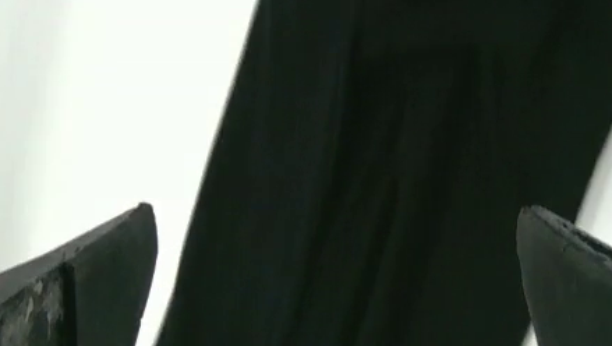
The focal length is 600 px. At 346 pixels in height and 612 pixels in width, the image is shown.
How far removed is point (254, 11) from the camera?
0.402 m

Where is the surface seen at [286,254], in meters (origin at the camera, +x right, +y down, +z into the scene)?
(-0.011, 0.050, 0.381)

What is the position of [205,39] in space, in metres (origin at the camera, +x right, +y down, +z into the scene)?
(-0.069, -0.093, 0.419)

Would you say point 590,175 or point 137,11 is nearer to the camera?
point 590,175

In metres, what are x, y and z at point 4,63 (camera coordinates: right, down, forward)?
(-0.244, -0.090, 0.502)

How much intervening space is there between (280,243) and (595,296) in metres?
0.291

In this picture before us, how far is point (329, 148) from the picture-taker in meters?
0.371

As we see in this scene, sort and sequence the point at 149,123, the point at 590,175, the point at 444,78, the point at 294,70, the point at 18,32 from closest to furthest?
the point at 590,175
the point at 444,78
the point at 294,70
the point at 149,123
the point at 18,32

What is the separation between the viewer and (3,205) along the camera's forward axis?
49.4 cm

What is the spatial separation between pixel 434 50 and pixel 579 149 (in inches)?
3.89

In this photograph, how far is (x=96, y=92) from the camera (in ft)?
1.503

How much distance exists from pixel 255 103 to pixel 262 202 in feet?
0.212

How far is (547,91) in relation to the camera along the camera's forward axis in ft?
1.042

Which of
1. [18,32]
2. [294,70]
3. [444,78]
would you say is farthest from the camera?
[18,32]

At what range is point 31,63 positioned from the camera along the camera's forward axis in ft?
1.607

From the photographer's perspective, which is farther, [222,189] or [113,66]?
[113,66]

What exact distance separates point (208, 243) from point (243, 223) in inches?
1.18

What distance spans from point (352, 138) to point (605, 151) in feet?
0.468

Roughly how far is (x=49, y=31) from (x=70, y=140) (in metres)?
0.091

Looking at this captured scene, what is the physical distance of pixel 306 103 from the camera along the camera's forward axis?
379 mm

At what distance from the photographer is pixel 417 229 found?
34.5 cm

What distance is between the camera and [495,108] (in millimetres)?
329

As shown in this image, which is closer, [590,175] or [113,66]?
[590,175]
